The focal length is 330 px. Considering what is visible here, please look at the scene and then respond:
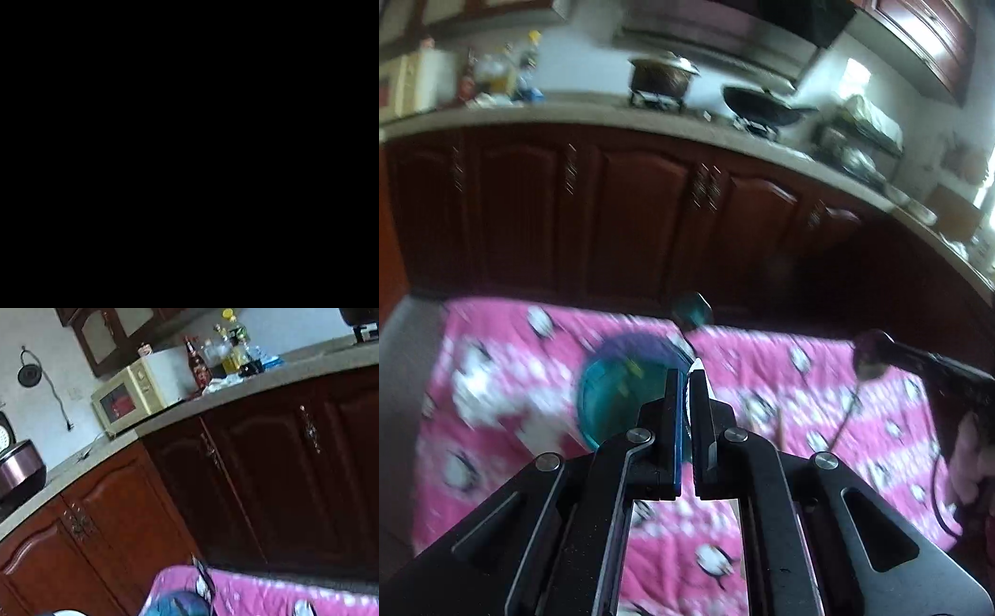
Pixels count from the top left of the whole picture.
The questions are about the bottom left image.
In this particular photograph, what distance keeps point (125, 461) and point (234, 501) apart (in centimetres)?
49.8

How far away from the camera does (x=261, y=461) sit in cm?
107.7

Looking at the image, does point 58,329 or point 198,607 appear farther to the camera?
point 58,329

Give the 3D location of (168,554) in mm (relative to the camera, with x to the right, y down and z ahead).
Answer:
(-98, 415, 1462)

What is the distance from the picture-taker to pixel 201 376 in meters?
1.43

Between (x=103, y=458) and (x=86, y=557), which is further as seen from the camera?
(x=103, y=458)

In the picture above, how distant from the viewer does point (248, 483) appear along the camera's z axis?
1158 mm

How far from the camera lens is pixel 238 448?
3.651ft

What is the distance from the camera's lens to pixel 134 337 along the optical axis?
1.60 metres

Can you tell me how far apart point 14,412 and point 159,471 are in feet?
3.01

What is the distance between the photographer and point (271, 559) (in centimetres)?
126.8

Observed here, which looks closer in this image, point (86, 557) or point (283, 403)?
point (283, 403)

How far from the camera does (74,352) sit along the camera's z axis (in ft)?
6.19

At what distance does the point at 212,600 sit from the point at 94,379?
70.64 inches

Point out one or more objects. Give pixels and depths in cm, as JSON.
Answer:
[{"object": "microwave", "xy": [129, 397], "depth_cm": 165.6}]

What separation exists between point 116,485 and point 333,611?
1.15 m

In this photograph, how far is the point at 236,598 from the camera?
1.356 ft

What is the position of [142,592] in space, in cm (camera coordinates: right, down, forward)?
(-21.9, 54.7, 133.9)
